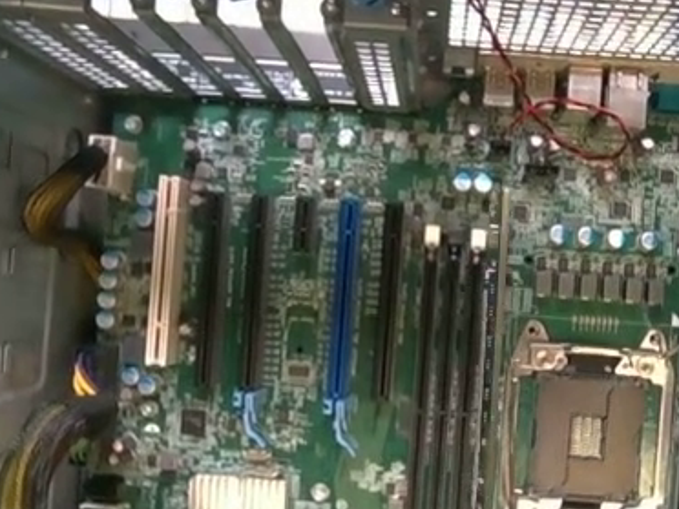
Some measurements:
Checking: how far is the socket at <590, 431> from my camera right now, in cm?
31.8 cm.
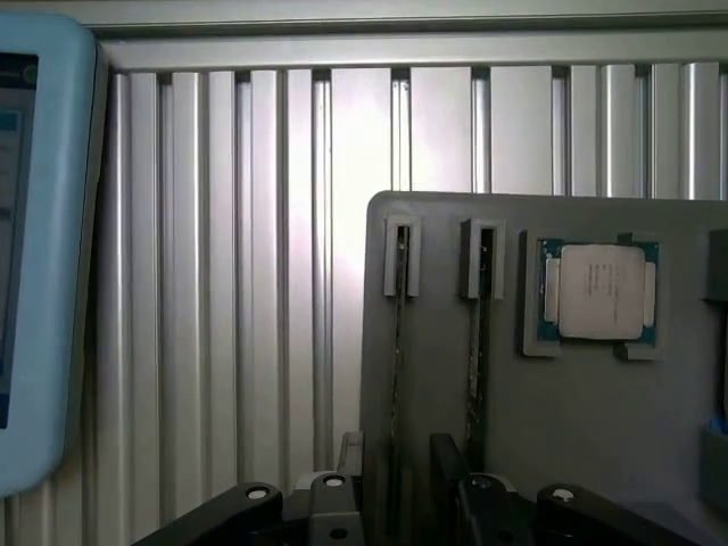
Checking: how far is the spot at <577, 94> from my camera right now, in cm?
22.0 cm.
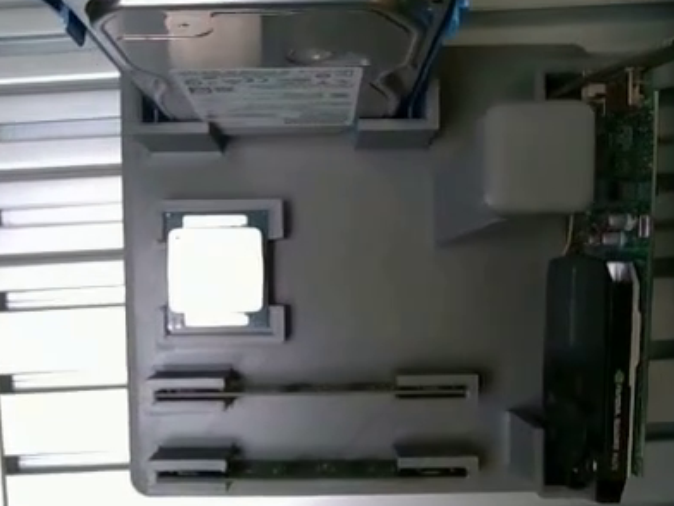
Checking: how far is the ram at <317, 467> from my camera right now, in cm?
30.1 cm.
